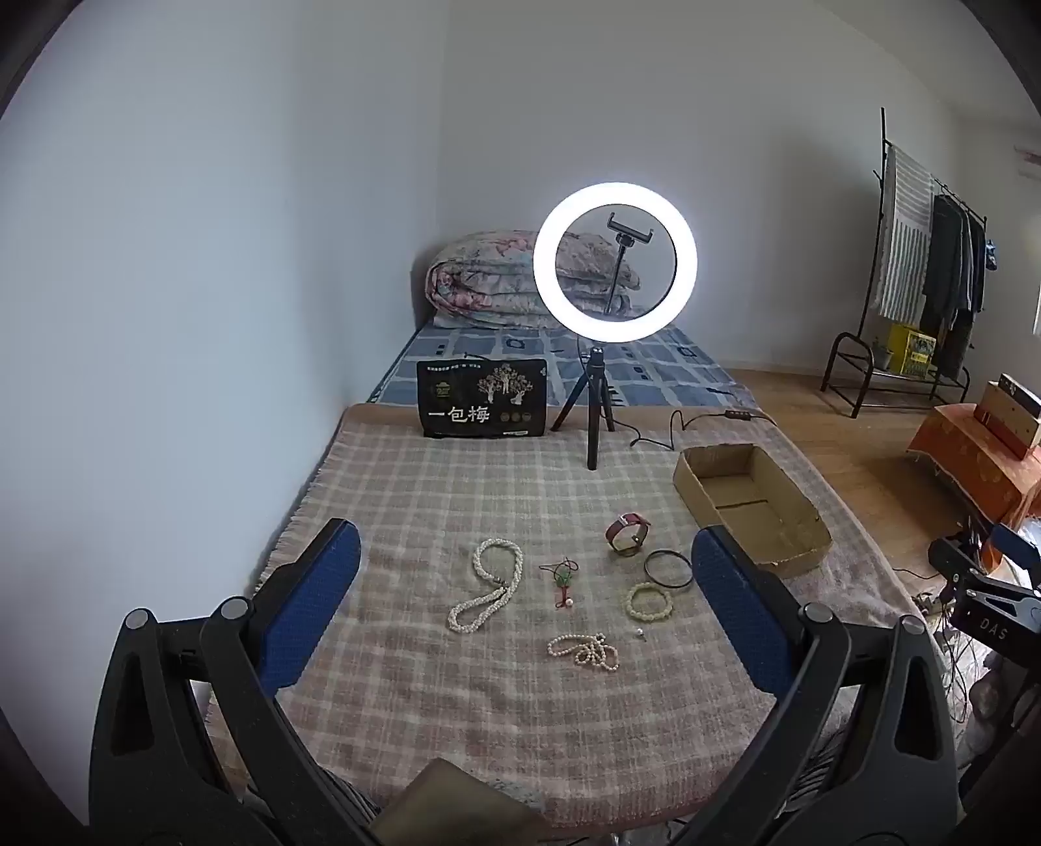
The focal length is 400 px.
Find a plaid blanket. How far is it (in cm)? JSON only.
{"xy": [630, 747], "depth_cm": 27.7}
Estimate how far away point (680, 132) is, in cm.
142.7
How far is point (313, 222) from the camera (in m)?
0.572
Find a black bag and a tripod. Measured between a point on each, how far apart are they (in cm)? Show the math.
Black bag: pixel (468, 397), depth: about 73.0 cm
Tripod: pixel (594, 374), depth: about 68.7 cm
Difference across the image: about 22.6 cm
Depth difference = 73.0 - 68.7 = 4.3 cm
Distance = sqrt(difference across the image^2 + depth difference^2) = sqrt(22.6^2 + 4.3^2) = 23.0 cm
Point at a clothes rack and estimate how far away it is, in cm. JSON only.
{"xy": [865, 362], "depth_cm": 158.0}
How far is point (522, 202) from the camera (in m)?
1.617
